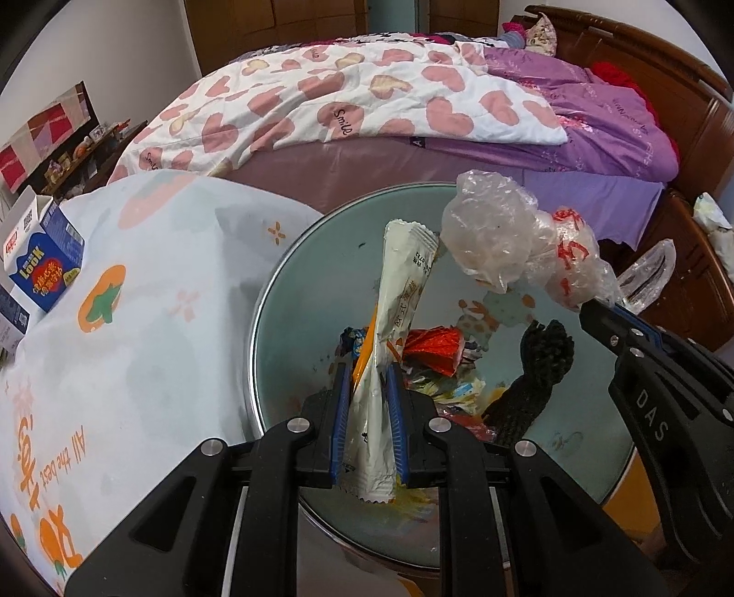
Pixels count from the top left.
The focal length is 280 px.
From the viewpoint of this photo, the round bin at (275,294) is 6 inches away.
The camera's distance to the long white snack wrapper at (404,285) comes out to 5 inches.
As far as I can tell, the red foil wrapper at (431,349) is 11 inches from the camera.
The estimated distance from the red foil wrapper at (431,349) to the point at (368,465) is 7 inches.
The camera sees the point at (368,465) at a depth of 4 inches.
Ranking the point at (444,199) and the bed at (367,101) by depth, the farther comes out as the bed at (367,101).
